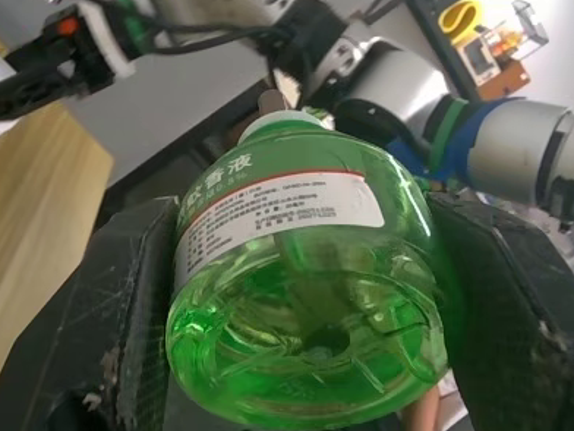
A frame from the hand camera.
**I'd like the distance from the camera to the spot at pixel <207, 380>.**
I'd estimate 8.4cm.

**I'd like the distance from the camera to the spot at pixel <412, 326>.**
I'd estimate 8.1cm.

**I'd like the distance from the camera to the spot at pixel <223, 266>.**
I'd estimate 7.3cm.

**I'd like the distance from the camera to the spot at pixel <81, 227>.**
I'd estimate 48.8cm.

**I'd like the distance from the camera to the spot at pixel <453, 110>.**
I'd estimate 36.2cm.

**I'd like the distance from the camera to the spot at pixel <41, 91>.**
I'd estimate 38.7cm.

